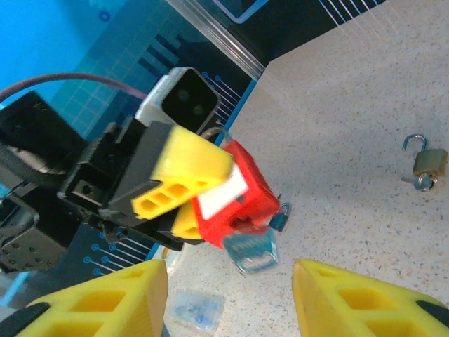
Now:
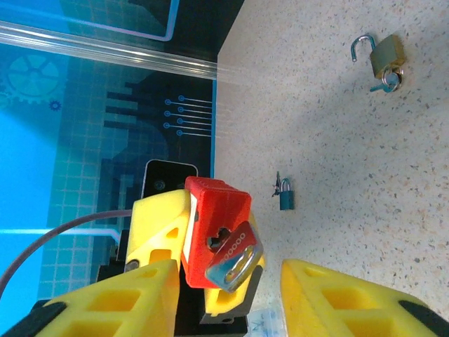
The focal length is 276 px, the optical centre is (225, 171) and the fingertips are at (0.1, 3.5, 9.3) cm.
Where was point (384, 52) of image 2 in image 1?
[430, 158]
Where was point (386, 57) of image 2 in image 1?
[431, 163]
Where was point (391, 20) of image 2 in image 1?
[447, 137]
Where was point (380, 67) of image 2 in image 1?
[421, 168]
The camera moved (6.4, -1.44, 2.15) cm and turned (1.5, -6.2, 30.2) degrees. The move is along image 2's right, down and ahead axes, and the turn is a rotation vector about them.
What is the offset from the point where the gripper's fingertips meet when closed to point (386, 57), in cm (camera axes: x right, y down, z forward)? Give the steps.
Match in image 1: (431, 163)
Lens distortion: small
With the camera's turn undone = (431, 163) rotated by (-1.5, 6.2, -30.2) degrees = (445, 50)
Shift in x = 445 − 386 = 59 px
Pixels from centre = 445 − 225 = 220 px
Depth = (focal length × move right − pixels from centre × move ahead) / shift = (276 × 6.4 − 220 × 2.15) / 59 = (1766.4 − 473) / 59 = 1293.4 / 59 = 21.9 cm
Right of the camera ≈ 13.0 cm
Down from the camera ≈ -9.2 cm
Offset = (right, down, depth) − fingertips = (13.0, -9.2, 21.9) − (0.1, 3.5, 9.3) = (12.9, -12.7, 12.6) cm
Would the fingertips close on that exact spot? no
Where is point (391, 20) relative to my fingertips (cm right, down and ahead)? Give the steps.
Match in image 1: (447, 137)
Lens distortion: small
With the camera's turn undone = (447, 137) rotated by (-1.5, 6.2, -30.2) degrees = (446, 17)
Shift in x = 446 − 391 = 55 px
Pixels from centre = 446 − 225 = 221 px
Depth = (focal length × move right − pixels from centre × move ahead) / shift = (276 × 6.4 − 221 × 2.15) / 55 = (1766.4 − 475.15) / 55 = 1291.25 / 55 = 23.5 cm
Right of the camera ≈ 14.3 cm
Down from the camera ≈ -13.0 cm
Offset = (right, down, depth) − fingertips = (14.3, -13.0, 23.5) − (0.1, 3.5, 9.3) = (14.2, -16.5, 14.2) cm
Would the fingertips close on that exact spot? no
